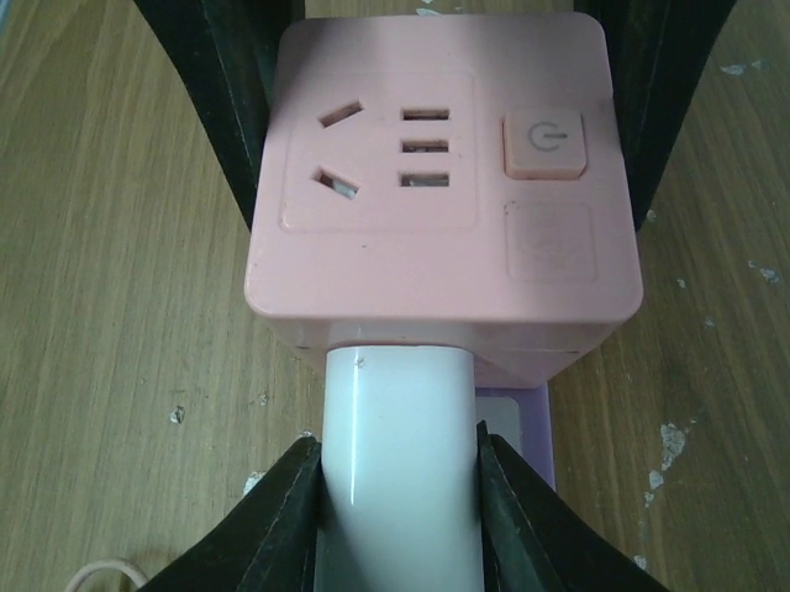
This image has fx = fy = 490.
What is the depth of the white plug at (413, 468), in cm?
7.8
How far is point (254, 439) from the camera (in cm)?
15.0
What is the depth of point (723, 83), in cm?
19.2
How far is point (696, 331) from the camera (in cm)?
15.6
